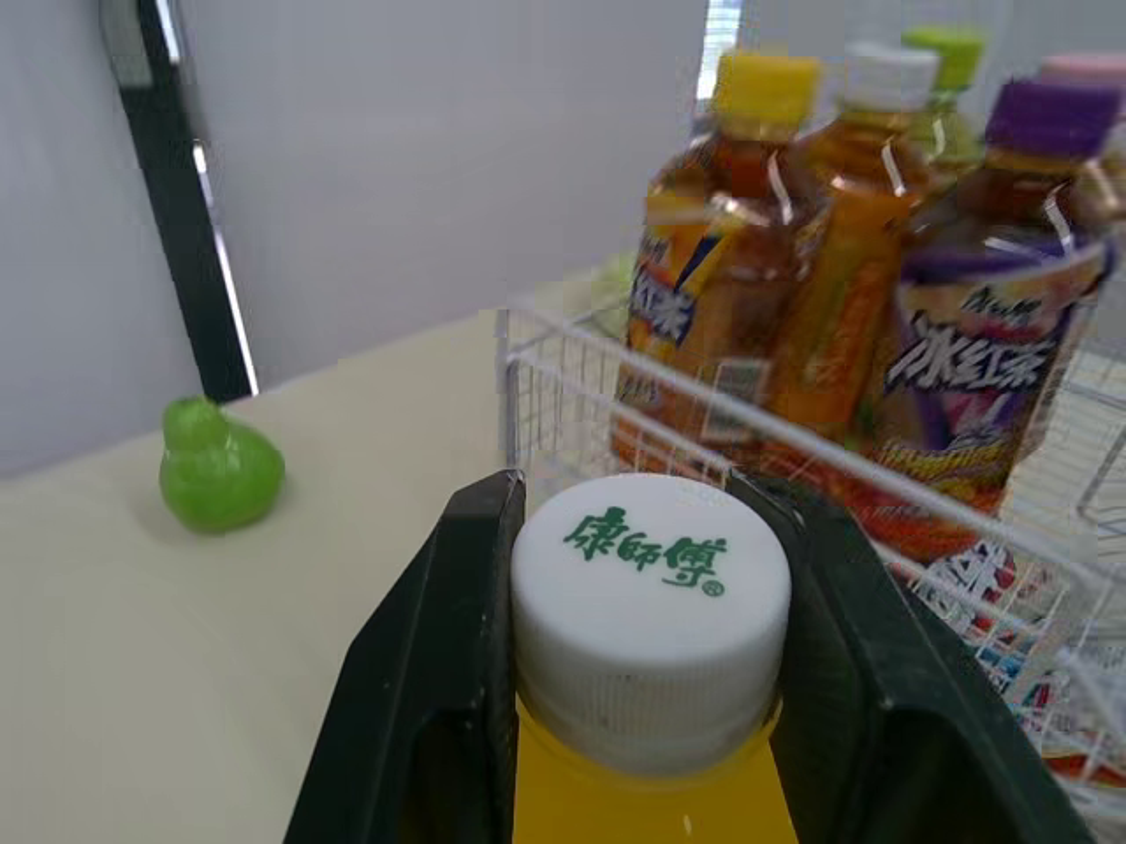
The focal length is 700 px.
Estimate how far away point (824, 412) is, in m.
0.274
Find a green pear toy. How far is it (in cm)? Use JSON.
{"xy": [220, 470], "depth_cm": 42.9}
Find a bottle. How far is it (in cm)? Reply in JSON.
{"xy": [1007, 254], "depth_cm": 19.5}
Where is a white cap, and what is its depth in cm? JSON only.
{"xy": [651, 581], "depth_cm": 7.2}
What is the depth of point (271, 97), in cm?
61.1
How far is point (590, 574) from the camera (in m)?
0.073
